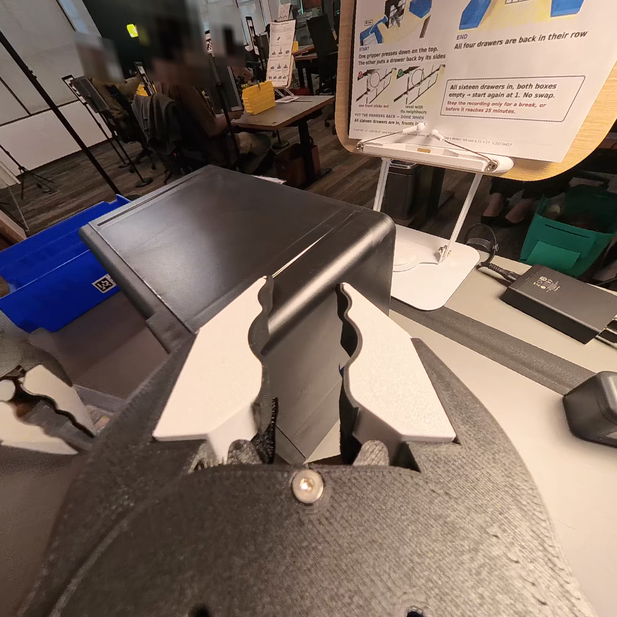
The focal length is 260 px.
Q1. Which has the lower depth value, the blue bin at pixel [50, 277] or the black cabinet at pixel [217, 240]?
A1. black cabinet

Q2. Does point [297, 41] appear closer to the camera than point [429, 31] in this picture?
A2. nope

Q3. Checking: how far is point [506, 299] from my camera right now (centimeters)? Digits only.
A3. 36

